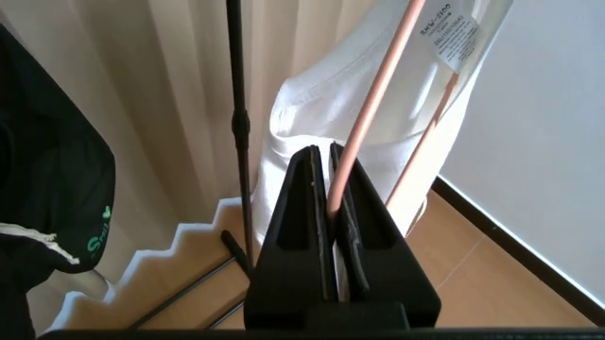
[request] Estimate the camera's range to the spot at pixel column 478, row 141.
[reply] about 135.2 cm
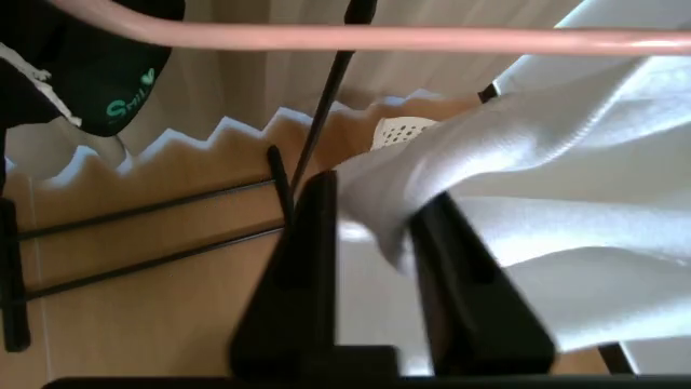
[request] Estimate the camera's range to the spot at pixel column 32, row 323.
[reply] about 86.7 cm
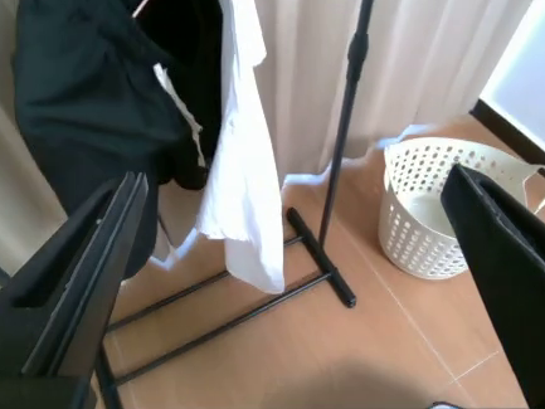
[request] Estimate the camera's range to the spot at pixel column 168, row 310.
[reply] about 126.9 cm
